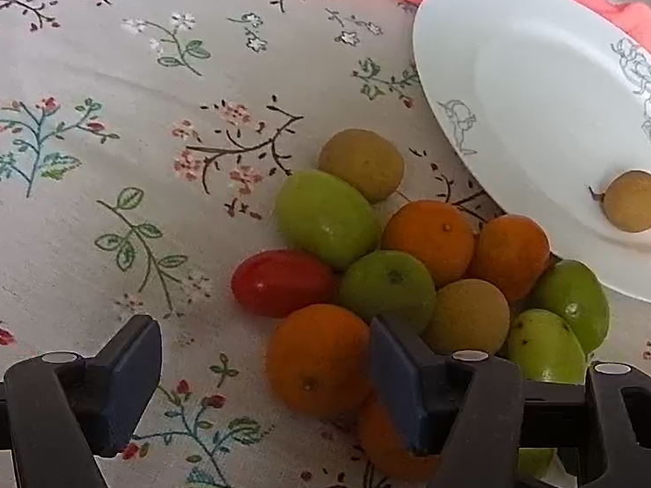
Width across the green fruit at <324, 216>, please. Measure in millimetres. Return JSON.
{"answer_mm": 35}
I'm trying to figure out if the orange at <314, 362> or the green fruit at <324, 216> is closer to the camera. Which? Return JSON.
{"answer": "orange"}
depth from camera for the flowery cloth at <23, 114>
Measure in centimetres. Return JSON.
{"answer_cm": 22.1}
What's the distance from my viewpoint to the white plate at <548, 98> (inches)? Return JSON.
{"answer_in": 11.9}
